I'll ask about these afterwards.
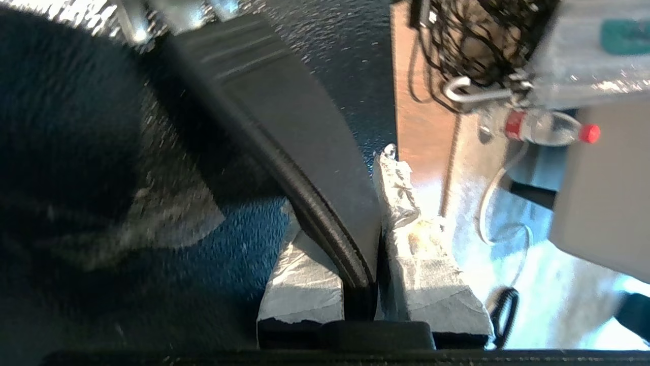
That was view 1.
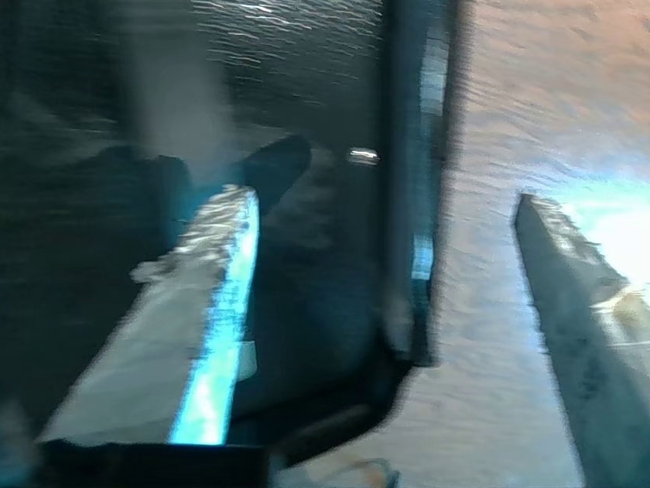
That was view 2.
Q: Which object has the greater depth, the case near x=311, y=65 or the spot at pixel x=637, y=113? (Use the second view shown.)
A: the spot at pixel x=637, y=113
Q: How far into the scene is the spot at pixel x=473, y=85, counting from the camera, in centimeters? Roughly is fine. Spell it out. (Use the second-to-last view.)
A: sixty-eight centimetres
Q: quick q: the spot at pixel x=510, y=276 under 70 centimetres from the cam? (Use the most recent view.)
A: yes
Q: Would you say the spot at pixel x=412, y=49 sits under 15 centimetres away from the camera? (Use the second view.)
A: no
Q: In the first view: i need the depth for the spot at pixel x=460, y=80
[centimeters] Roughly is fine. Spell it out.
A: sixty-six centimetres
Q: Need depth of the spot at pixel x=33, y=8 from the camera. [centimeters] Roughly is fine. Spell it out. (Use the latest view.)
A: twenty-four centimetres
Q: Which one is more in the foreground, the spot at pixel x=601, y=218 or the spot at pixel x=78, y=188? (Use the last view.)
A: the spot at pixel x=78, y=188
